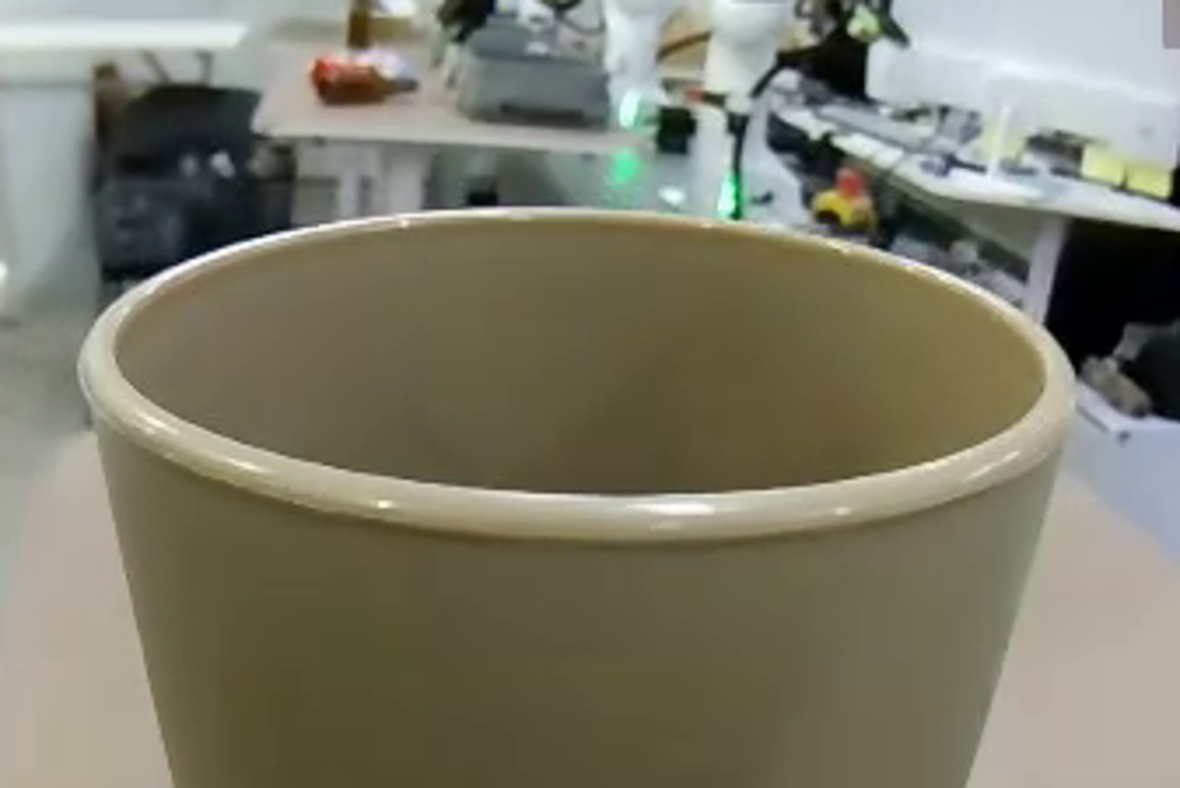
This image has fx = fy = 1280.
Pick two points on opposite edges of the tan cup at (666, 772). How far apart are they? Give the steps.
True span ~ 5.8 cm
Endpoints: (173, 772), (968, 772)
Span in the image = 968 - 173 = 795 px
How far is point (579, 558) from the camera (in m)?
0.066
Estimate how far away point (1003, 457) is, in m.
0.073
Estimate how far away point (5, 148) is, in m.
3.293
